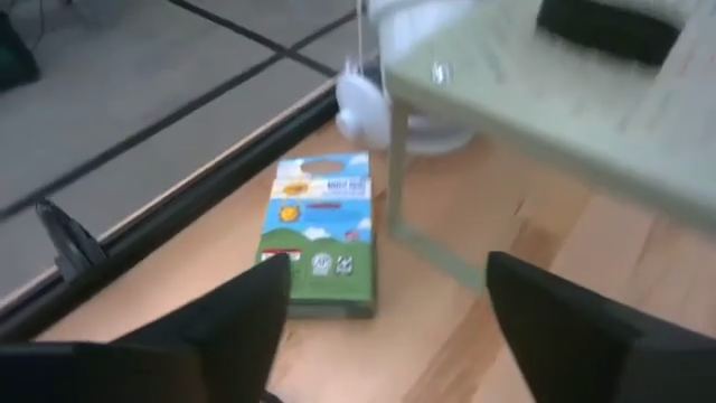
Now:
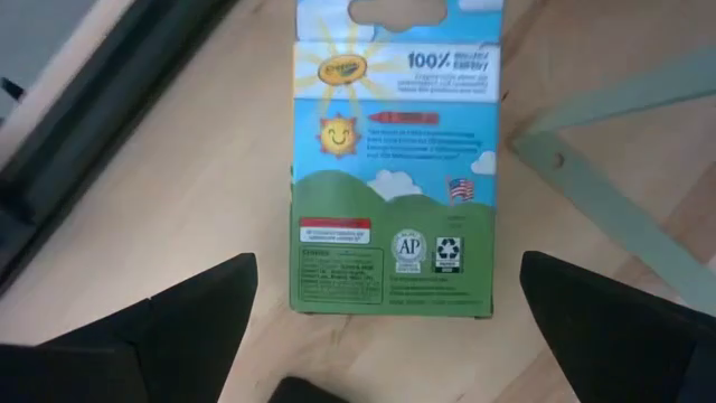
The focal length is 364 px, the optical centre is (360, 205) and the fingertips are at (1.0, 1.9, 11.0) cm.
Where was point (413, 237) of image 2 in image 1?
[324, 257]
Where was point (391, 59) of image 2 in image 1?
[319, 184]
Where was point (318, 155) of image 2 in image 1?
[278, 221]
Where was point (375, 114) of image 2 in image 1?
[309, 204]
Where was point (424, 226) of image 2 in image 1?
[331, 251]
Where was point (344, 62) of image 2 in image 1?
[296, 185]
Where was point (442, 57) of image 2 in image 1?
[343, 184]
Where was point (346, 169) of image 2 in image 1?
[291, 227]
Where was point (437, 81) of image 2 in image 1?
[341, 192]
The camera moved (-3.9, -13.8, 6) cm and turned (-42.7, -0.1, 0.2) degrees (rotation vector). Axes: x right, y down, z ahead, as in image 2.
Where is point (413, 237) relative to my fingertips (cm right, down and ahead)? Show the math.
Match in image 1: (324, 257)
Lens distortion: small
With the camera's turn undone = (324, 257) rotated by (42.7, 0.1, -0.2) degrees = (317, -46)
Parallax in y = -46 - 237 = -283 px
Pixels from centre = -46 - 205 = -251 px
Depth = (focal length * move down - pixels from centre * move ahead) / parallax = (364 * (-13.8) - (-251) * 6) / (-283) = (-5023.2 - (-1506)) / (-283) = -3517.2 / (-283) = 12.4 cm
Right of the camera = (x - centre x) * depth / focal length = (413 - 360) * 12.4 / 364 = 1.8 cm
Down from the camera = (y - centre y) * depth / focal length = (237 - 205) * 12.4 / 364 = 1.1 cm
From the fingertips = (right, down, depth) - fingertips = (1.8, 1.1, 12.4) - (1.0, 1.9, 11.0) = (0.8, -0.8, 1.4) cm
Would closing now pinch that exact spot? no
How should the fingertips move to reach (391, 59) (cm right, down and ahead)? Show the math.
Match in image 1: (319, 184)
Lens distortion: small
With the camera's turn undone = (319, 184) rotated by (42.7, 0.1, -0.2) degrees = (301, -172)
Parallax in y = -172 - 59 = -231 px
Pixels from centre = -172 - 205 = -377 px
Depth = (focal length * move down - pixels from centre * move ahead) / parallax = (364 * (-13.8) - (-377) * 6) / (-231) = (-5023.2 - (-2262)) / (-231) = -2761.2 / (-231) = 12.0 cm
Right of the camera = (x - centre x) * depth / focal length = (391 - 360) * 12.0 / 364 = 1.0 cm
Down from the camera = (y - centre y) * depth / focal length = (59 - 205) * 12.0 / 364 = -4.8 cm
From the fingertips = (right, down, depth) - fingertips = (1.0, -4.8, 12.0) - (1.0, 1.9, 11.0) = (0.0, -6.7, 1.0) cm
Would closing now pinch that exact spot? no
